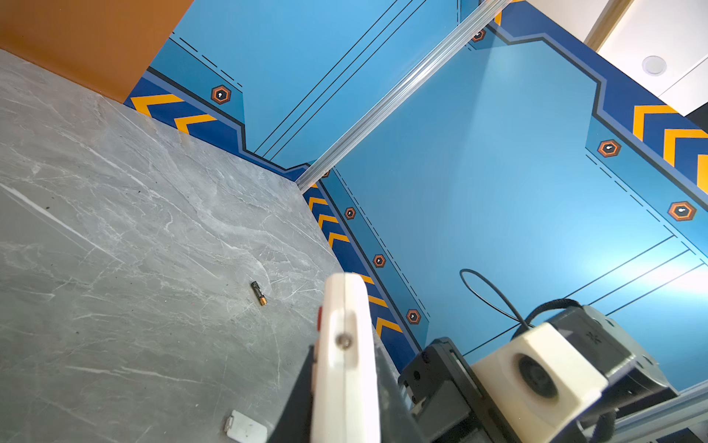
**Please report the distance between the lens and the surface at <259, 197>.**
668 mm from the camera.

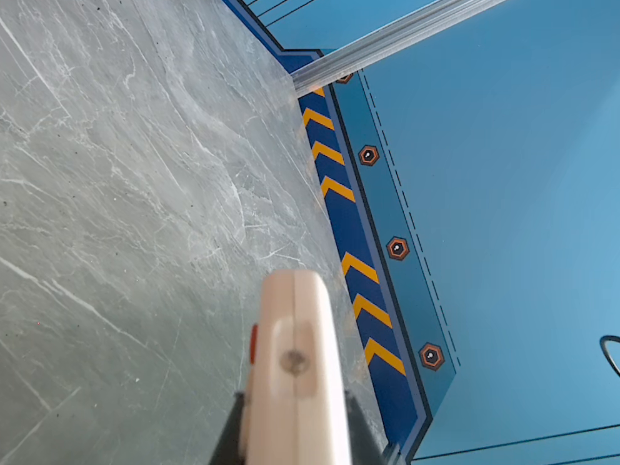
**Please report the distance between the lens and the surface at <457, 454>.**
812 mm from the camera.

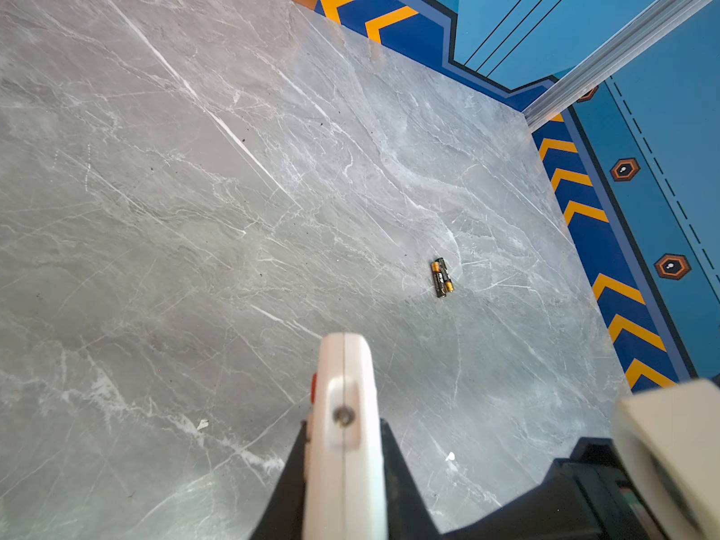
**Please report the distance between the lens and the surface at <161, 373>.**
216 mm from the camera.

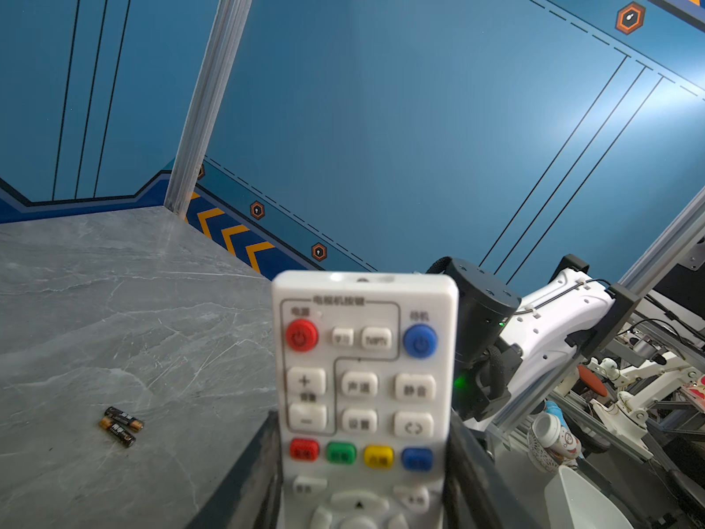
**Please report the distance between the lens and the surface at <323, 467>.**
85 mm from the camera.

